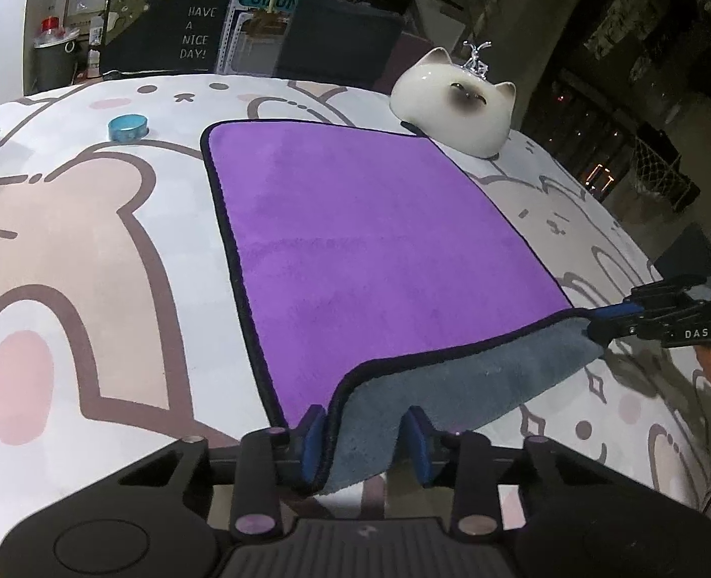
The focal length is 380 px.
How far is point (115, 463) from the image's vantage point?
0.124m

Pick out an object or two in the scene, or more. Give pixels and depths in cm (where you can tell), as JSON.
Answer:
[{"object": "blue tape ring", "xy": [128, 126]}, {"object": "white ceramic cat", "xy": [451, 105], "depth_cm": 45.0}, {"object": "purple towel", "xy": [368, 231], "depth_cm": 28.0}]

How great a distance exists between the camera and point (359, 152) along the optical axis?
0.365m

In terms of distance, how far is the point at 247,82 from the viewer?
0.428m

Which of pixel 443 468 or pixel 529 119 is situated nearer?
pixel 443 468

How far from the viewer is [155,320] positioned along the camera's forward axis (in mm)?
179

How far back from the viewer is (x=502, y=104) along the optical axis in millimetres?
450

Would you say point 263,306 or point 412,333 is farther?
point 412,333

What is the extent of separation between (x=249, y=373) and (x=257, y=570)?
0.139 metres

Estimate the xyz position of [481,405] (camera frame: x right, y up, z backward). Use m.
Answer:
(0.070, -0.064, -0.195)

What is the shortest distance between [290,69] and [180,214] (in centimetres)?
99.7

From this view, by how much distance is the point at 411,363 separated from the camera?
18.8cm

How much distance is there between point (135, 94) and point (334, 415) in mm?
417

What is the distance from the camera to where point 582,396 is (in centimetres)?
25.2

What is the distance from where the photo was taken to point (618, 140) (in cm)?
213.1

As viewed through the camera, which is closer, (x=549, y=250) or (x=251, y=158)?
(x=251, y=158)

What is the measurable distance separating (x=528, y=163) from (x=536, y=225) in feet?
0.791

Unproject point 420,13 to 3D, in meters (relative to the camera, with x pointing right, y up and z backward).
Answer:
(0.353, 1.611, -1.736)
